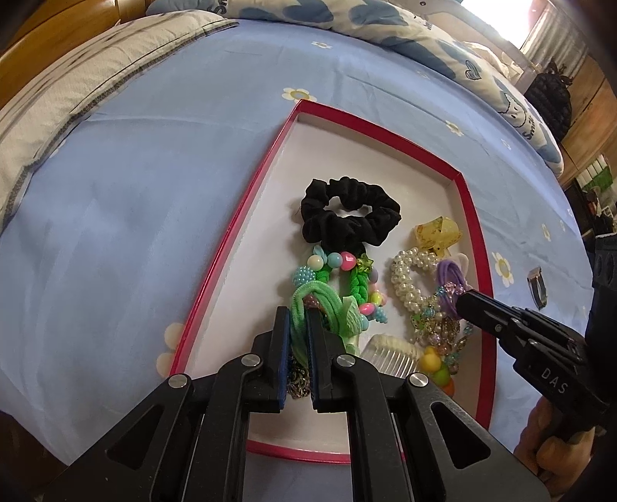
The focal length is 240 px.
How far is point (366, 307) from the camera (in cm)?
13.4
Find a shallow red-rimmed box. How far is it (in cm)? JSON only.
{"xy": [322, 119], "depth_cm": 22.9}
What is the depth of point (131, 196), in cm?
15.2
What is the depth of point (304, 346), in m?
0.111
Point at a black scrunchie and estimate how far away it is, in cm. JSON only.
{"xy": [339, 234], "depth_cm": 14.2}
